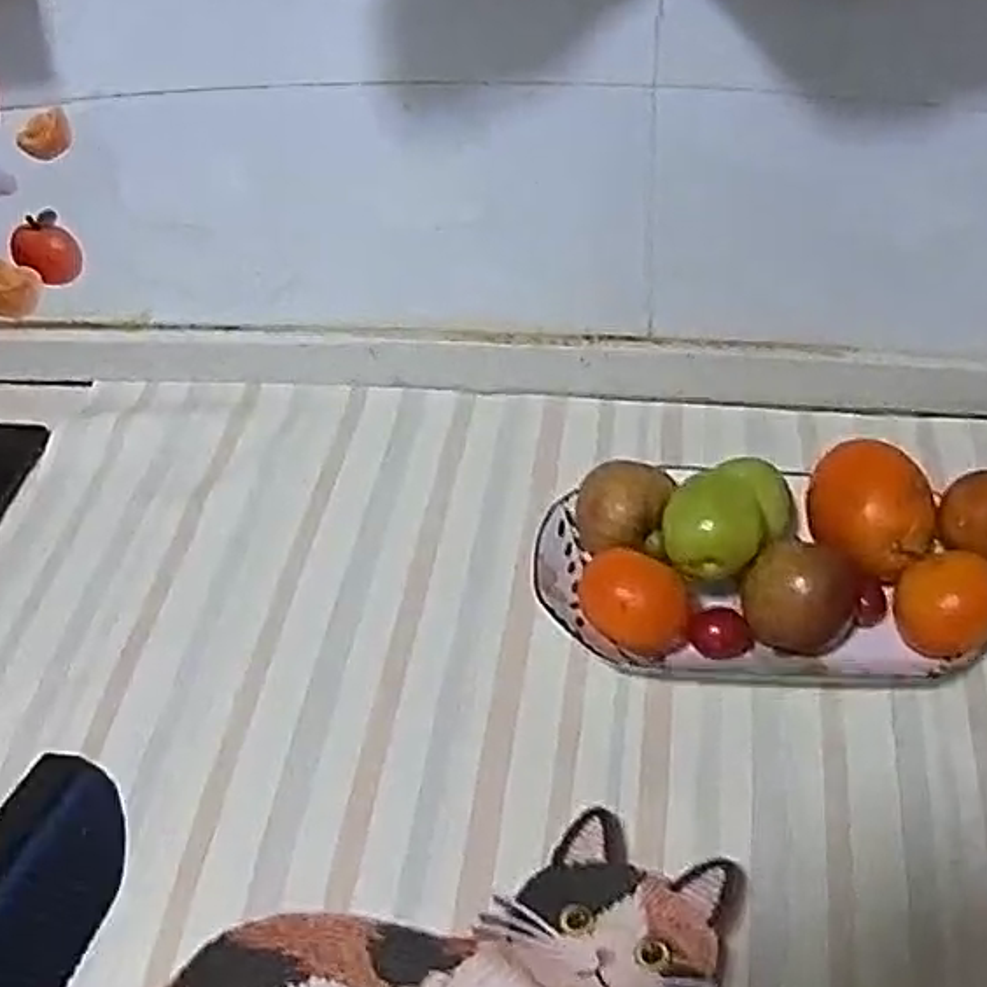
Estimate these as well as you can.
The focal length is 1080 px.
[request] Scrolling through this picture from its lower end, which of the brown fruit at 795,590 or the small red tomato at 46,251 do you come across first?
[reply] the brown fruit
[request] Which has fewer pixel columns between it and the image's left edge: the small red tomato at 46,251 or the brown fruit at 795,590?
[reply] the small red tomato
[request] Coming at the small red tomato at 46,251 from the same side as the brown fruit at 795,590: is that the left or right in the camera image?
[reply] right
